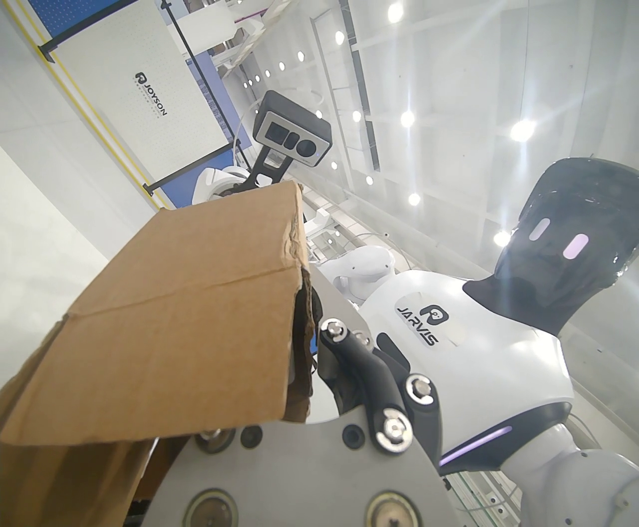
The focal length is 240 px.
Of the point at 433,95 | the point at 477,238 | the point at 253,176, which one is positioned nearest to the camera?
the point at 253,176

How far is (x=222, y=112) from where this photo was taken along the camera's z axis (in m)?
2.43

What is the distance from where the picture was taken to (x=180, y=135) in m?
2.40

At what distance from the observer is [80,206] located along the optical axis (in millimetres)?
1463

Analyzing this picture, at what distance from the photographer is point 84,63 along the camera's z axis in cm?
185.0

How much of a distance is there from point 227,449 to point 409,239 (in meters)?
6.08

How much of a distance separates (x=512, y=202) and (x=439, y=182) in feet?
4.21

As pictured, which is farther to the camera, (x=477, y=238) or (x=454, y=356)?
(x=477, y=238)

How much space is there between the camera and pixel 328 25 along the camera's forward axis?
177.41 inches

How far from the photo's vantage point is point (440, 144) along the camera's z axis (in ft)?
13.57

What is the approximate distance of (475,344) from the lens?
0.928ft

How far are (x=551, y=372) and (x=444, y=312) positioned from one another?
13.7cm

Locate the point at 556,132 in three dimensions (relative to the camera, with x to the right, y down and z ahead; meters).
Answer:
(3.243, -1.744, 2.788)

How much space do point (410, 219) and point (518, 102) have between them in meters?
2.77

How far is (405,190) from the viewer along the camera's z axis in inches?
204.35

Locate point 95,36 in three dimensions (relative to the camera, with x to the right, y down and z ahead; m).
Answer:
(-1.788, -1.966, 1.771)

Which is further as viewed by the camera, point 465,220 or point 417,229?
point 417,229

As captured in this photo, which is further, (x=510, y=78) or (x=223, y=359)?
(x=510, y=78)

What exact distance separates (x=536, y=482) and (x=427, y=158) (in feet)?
17.17

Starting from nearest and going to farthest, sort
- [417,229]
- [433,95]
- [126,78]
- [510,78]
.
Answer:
[126,78] → [510,78] → [433,95] → [417,229]

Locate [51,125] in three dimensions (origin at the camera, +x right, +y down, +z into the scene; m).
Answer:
(-1.775, -0.991, 1.492)

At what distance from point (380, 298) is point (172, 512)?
37.8 centimetres

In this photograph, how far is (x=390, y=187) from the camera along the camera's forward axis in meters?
5.54
